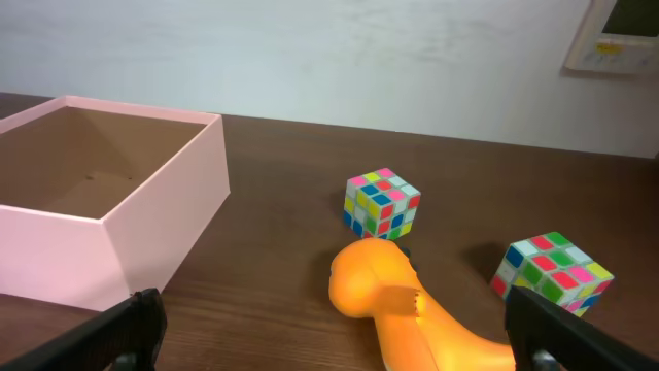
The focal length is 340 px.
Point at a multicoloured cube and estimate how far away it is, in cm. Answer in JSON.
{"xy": [546, 266], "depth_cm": 26.9}
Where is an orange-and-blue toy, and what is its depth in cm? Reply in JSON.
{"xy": [378, 292], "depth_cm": 24.0}
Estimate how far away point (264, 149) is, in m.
0.520
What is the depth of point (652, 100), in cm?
55.1
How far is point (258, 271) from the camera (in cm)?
31.7
